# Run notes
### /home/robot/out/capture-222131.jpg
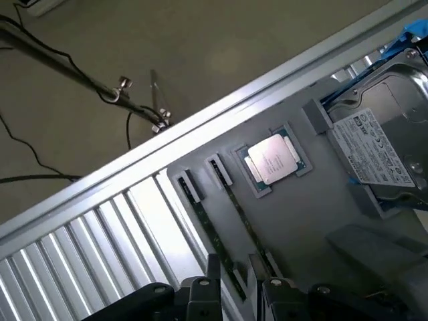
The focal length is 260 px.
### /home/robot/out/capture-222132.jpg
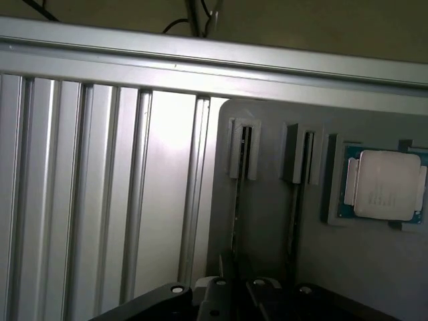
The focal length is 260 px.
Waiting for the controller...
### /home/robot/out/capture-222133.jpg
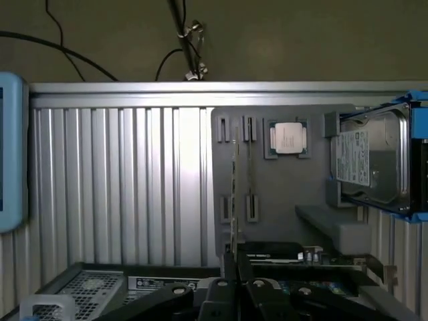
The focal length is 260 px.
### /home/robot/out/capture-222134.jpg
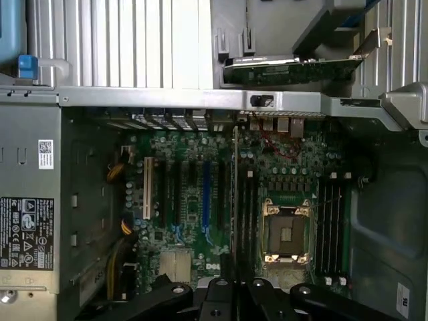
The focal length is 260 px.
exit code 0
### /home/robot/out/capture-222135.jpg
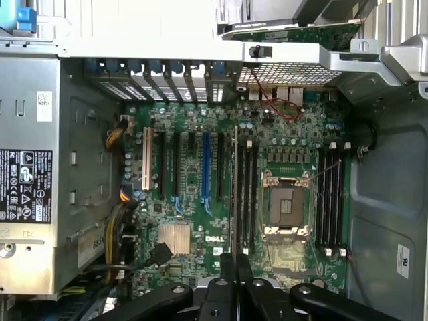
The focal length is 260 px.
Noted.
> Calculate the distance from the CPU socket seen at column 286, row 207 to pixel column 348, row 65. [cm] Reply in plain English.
Around 20.7 cm.
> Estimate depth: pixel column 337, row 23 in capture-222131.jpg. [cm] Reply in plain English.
Roughly 110.8 cm.
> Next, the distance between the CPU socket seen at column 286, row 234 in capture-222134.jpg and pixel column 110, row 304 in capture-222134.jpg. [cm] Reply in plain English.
Somewhere around 24.2 cm.
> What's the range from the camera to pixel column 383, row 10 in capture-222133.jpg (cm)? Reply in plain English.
Somewhere near 121.0 cm.
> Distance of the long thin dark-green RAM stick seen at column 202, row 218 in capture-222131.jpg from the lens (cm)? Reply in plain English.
Its depth is about 26.6 cm.
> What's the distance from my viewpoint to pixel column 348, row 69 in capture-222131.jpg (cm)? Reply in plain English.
Depth: 28.1 cm.
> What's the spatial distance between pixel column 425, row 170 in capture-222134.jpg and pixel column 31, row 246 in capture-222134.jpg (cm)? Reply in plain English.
My estimate is 36.6 cm.
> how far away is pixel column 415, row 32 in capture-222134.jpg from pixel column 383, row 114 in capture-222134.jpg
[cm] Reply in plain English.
Close to 25.0 cm.
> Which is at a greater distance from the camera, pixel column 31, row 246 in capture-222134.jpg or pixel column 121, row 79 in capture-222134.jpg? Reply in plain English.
Pixel column 121, row 79 in capture-222134.jpg, by depth.
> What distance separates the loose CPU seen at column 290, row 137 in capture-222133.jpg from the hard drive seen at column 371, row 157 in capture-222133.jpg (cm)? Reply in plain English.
The distance is about 11.0 cm.
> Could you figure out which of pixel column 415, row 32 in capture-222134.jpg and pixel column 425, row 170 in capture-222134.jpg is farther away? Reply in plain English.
Pixel column 415, row 32 in capture-222134.jpg, by depth.
